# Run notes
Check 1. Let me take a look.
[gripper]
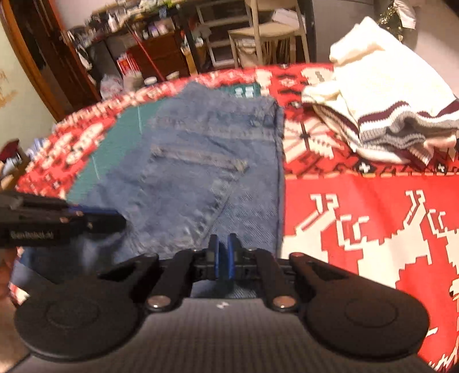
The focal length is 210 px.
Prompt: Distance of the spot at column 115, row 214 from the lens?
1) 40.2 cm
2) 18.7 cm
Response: 2) 18.7 cm

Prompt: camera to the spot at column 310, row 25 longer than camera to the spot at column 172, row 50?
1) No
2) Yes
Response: 1) No

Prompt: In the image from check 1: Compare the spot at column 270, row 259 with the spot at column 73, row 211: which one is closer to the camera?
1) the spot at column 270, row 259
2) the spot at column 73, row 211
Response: 1) the spot at column 270, row 259

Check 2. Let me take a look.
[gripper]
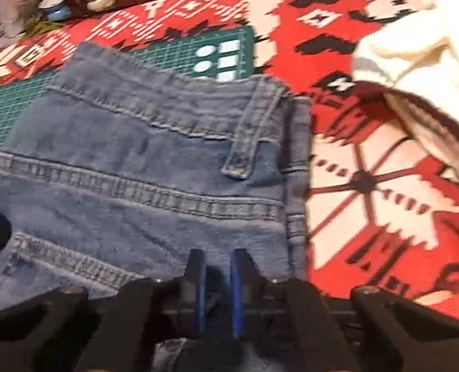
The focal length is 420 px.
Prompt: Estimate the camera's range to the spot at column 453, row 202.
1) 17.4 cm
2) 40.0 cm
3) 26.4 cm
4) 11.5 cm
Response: 1) 17.4 cm

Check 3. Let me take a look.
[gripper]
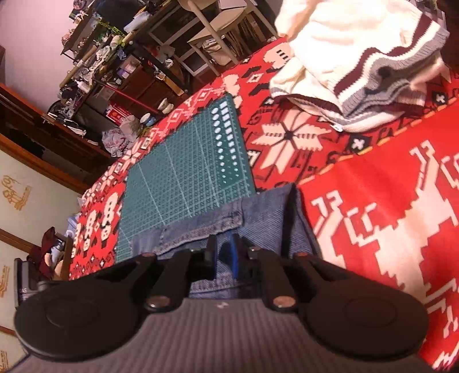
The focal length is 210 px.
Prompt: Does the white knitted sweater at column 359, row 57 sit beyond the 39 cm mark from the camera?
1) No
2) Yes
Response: 1) No

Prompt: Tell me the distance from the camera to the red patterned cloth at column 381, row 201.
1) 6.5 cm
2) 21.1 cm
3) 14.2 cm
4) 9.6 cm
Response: 3) 14.2 cm

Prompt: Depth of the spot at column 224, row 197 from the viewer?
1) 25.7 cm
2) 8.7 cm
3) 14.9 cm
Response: 1) 25.7 cm

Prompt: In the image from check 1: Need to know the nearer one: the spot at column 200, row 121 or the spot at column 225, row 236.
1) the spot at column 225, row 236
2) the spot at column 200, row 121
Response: 1) the spot at column 225, row 236

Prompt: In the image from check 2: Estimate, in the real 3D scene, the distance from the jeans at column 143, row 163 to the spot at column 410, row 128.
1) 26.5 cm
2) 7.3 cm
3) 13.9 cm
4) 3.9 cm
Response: 3) 13.9 cm

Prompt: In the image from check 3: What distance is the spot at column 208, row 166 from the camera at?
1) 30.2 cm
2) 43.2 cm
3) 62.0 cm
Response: 1) 30.2 cm

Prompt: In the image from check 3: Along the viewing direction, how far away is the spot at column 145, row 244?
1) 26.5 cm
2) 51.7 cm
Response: 1) 26.5 cm

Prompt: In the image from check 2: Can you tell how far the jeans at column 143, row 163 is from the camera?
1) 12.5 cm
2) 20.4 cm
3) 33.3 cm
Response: 2) 20.4 cm

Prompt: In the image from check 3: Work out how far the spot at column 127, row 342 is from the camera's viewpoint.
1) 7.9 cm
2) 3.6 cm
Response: 2) 3.6 cm

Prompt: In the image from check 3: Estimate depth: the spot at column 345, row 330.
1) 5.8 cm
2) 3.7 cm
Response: 2) 3.7 cm

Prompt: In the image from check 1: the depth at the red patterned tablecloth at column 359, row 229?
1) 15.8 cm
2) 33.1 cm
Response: 1) 15.8 cm

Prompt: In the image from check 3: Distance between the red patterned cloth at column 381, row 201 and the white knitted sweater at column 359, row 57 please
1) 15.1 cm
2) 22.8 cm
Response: 1) 15.1 cm

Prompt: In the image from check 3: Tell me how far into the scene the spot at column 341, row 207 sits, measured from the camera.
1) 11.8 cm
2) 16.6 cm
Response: 2) 16.6 cm

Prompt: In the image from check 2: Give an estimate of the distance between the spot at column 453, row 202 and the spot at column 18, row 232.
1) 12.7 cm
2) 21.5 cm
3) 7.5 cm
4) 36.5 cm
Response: 2) 21.5 cm

